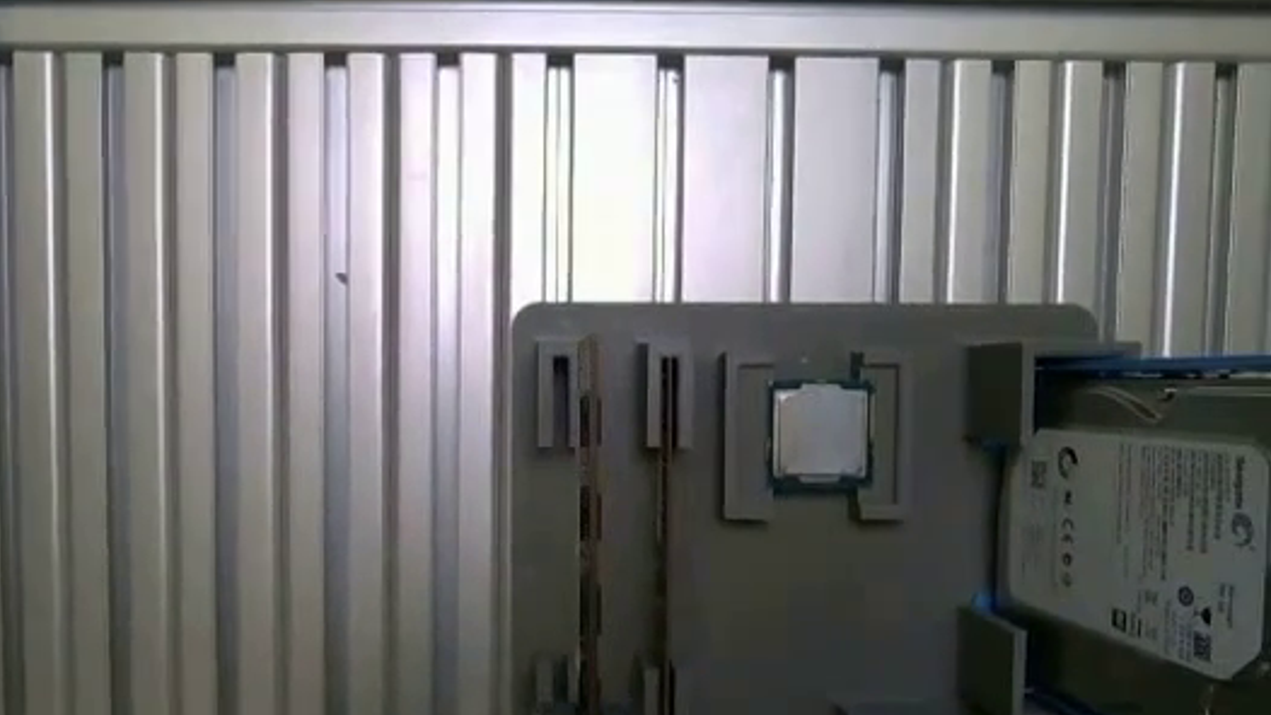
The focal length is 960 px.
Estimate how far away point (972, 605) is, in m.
0.336
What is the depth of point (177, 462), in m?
0.342
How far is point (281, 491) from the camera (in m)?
0.342
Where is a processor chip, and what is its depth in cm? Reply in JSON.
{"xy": [820, 436], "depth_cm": 32.2}
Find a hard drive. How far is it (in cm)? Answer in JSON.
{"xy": [1144, 549], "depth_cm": 25.7}
